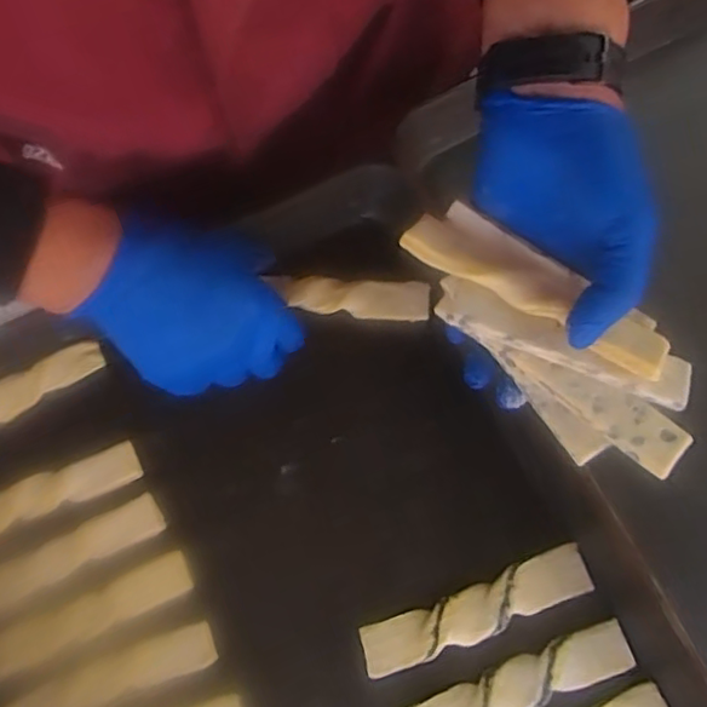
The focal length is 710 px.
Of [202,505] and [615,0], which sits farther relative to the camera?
[202,505]

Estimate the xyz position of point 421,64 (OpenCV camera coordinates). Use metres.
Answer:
(0.052, -0.218, 0.534)

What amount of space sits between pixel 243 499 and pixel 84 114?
10.50 inches

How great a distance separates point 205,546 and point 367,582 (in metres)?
0.105

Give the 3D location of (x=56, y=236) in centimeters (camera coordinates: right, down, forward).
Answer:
(-14.7, -5.8, 35.0)

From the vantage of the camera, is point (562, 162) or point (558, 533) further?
point (558, 533)

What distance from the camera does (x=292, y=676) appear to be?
422 mm

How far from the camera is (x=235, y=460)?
1.513 feet

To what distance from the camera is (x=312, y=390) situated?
46.7 cm

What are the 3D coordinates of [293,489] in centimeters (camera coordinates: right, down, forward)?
(-3.9, 8.8, 45.4)

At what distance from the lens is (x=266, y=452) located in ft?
1.514

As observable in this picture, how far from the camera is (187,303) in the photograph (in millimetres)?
382

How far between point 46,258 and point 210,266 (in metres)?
0.081

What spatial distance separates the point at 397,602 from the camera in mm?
427

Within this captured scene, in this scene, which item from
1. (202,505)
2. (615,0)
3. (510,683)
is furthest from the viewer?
(202,505)

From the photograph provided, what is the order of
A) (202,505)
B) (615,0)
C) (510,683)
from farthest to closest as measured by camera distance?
(202,505) > (510,683) > (615,0)

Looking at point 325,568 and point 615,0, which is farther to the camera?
point 325,568

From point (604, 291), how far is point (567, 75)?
0.310ft

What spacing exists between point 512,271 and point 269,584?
243mm

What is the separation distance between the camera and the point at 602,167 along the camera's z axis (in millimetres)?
310

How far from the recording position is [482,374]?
0.378 metres

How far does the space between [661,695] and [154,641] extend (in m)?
0.303

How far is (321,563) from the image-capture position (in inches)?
17.31
